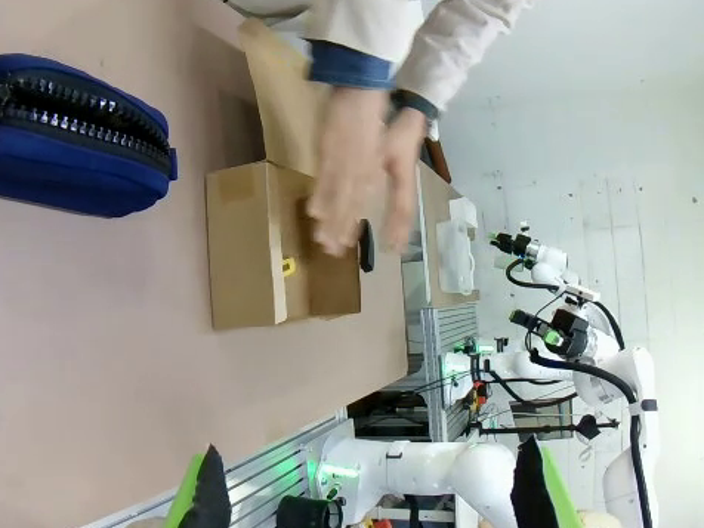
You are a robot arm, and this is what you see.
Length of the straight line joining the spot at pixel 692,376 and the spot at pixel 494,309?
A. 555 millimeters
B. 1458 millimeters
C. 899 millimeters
B
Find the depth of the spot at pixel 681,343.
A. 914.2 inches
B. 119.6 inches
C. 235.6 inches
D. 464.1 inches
B
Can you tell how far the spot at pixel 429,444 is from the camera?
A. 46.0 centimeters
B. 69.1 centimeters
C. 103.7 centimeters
C
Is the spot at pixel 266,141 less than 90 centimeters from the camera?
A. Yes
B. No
A
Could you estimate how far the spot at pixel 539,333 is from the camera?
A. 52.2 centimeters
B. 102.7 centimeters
B
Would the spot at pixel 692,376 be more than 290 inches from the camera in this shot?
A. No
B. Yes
A
